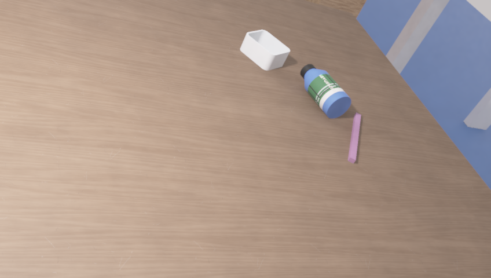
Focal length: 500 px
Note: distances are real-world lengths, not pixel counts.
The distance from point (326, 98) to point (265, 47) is 0.193 m.
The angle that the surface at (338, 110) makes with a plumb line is 0 degrees.
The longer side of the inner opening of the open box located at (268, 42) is 0.069 m.
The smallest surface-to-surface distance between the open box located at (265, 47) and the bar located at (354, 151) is 0.168 m.
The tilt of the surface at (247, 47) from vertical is 0 degrees.
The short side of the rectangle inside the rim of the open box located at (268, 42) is 0.056 m.
